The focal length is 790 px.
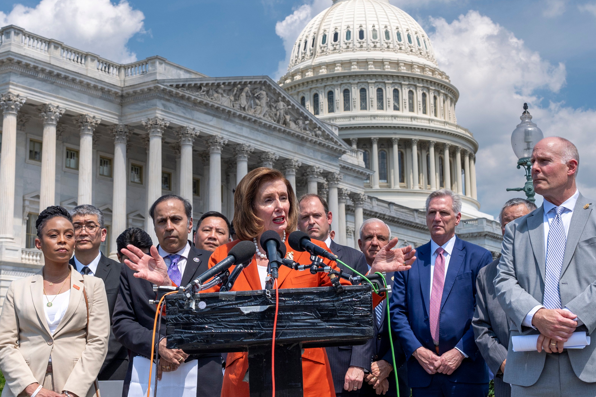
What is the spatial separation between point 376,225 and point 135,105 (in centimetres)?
3386

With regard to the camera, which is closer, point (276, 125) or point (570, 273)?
point (570, 273)

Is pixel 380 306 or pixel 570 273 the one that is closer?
pixel 570 273

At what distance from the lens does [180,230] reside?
22.3 feet

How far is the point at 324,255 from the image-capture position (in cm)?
426

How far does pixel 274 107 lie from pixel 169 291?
43709 mm

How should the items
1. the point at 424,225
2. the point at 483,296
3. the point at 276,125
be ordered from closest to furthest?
the point at 483,296
the point at 276,125
the point at 424,225

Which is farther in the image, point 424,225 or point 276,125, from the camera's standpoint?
point 424,225

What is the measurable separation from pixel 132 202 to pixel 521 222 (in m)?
39.2

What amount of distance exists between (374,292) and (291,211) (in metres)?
1.15

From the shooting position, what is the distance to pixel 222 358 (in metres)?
6.42

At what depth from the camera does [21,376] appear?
605 cm

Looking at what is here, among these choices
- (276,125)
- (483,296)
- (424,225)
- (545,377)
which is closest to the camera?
(545,377)

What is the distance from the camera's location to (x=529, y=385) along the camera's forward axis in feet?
16.7

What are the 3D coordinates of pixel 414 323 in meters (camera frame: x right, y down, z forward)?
(1.05, 1.12, 7.10)

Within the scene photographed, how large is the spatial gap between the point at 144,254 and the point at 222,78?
39278 mm

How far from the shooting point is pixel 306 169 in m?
51.2

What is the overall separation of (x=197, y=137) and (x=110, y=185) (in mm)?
5329

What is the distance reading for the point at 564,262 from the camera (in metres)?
5.20

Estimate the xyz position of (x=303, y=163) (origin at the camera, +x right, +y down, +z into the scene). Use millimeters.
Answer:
(369, -2216, 50289)

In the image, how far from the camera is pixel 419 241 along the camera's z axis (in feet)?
238

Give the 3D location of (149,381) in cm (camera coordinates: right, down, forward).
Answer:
(-102, 126, 546)

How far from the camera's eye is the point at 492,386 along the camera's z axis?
29.5 feet
